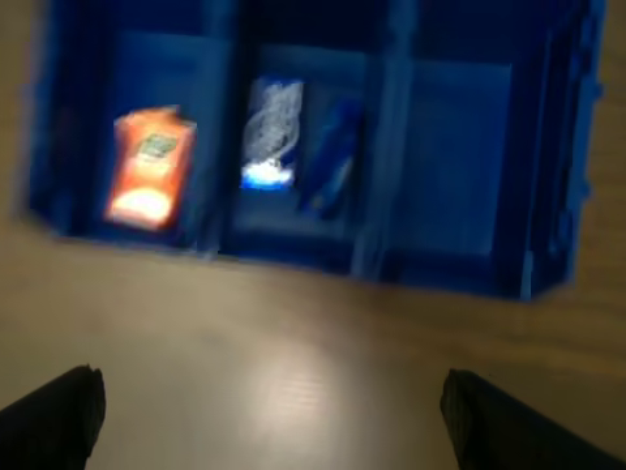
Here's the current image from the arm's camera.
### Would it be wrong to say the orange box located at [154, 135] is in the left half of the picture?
no

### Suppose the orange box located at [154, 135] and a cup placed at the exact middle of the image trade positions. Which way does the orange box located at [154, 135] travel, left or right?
right

